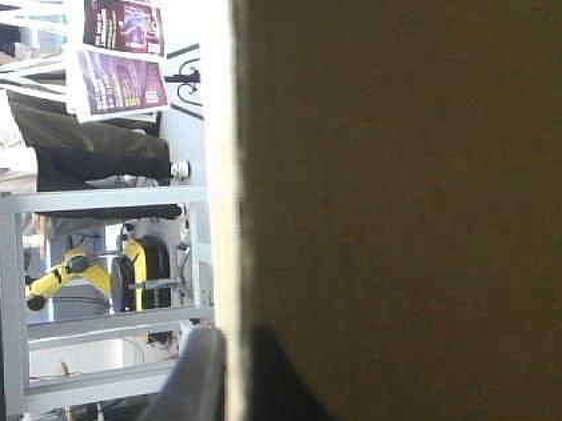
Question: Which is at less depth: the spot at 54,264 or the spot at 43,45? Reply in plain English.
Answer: Should be the spot at 43,45.

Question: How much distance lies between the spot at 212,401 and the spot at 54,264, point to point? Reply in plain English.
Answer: Around 2.67 m.

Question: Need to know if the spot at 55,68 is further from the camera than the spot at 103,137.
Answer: no

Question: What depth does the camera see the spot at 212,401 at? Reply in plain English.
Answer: 0.09 m from the camera.

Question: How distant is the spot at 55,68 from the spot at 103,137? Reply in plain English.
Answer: roughly 0.46 m

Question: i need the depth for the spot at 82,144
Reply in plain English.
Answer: Estimated at 1.93 m.

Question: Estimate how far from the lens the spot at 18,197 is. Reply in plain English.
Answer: 1.24 m, roughly.

